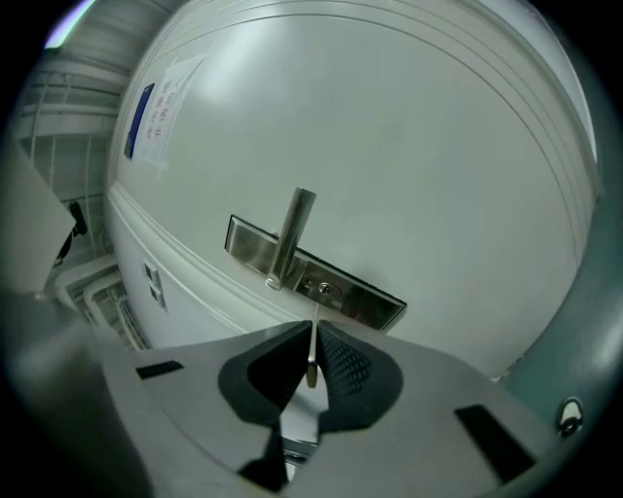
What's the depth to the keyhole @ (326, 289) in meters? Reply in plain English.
The range from the camera to the keyhole @ (326, 289) is 0.219 meters.
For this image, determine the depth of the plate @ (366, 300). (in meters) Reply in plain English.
As far as I can tell, the plate @ (366, 300) is 0.211 meters from the camera.
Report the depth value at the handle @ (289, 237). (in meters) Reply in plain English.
The range from the camera to the handle @ (289, 237) is 0.147 meters.
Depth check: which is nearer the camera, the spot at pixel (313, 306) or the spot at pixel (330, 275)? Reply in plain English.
Between the spot at pixel (313, 306) and the spot at pixel (330, 275), the one closer to the camera is the spot at pixel (330, 275).
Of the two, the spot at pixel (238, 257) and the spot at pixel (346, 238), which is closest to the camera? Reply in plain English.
Checking the spot at pixel (238, 257) against the spot at pixel (346, 238), the one with less depth is the spot at pixel (346, 238).
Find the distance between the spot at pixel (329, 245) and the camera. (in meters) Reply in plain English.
The spot at pixel (329, 245) lies at roughly 0.208 meters from the camera.
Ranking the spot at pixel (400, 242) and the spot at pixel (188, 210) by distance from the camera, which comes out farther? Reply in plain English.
From the camera's viewpoint, the farther of the spot at pixel (400, 242) and the spot at pixel (188, 210) is the spot at pixel (188, 210).
